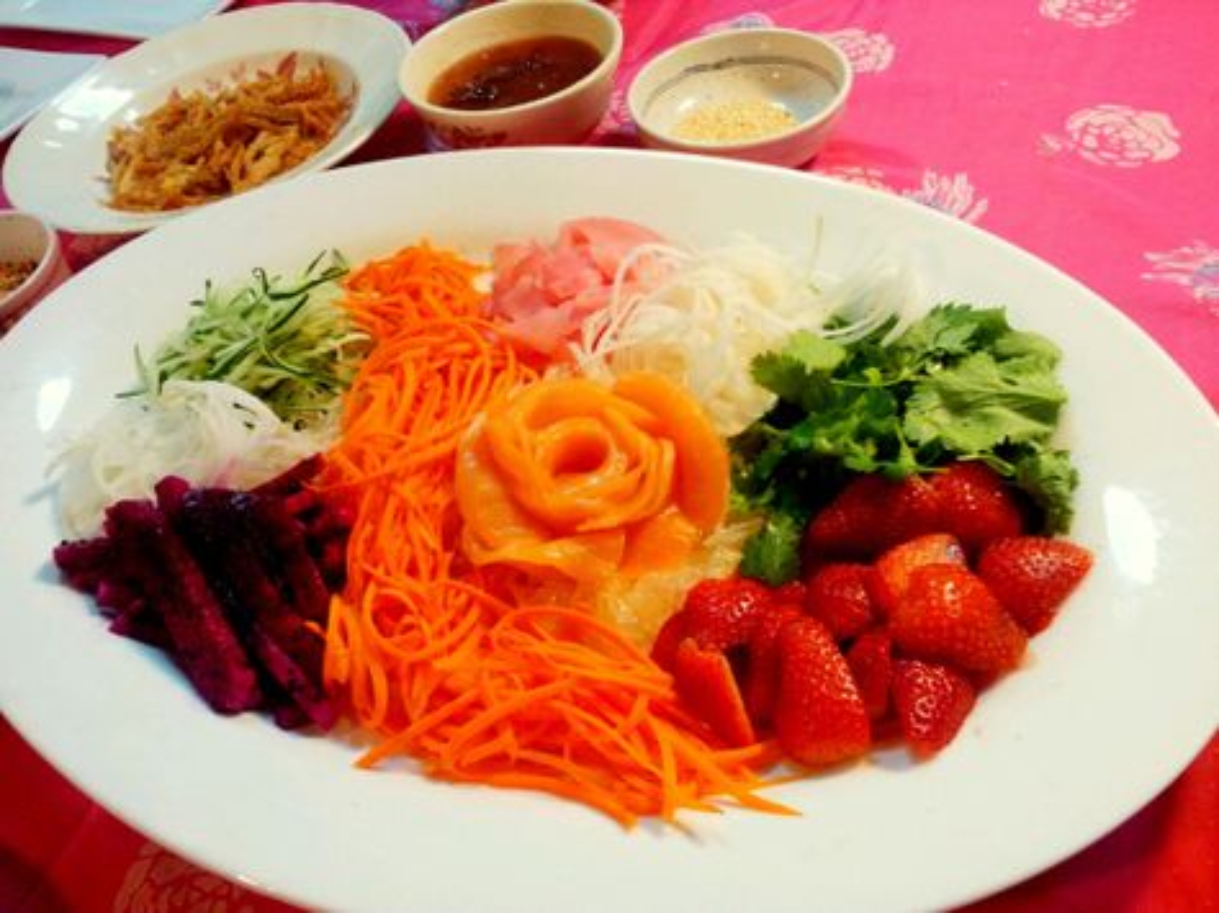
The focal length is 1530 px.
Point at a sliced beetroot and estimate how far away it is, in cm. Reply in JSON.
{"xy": [225, 587], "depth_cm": 49.8}
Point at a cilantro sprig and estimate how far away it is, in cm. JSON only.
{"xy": [898, 420], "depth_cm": 48.5}
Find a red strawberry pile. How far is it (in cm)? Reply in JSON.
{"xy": [875, 618], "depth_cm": 45.6}
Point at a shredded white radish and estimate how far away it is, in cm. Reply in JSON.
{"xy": [734, 317], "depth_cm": 53.4}
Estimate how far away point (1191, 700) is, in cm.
41.3
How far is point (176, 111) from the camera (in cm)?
72.5
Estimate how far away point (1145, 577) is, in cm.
44.1
